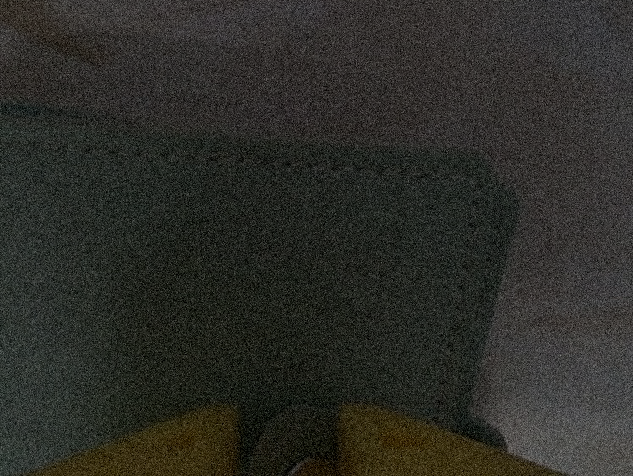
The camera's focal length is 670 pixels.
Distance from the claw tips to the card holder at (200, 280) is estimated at 27 mm.
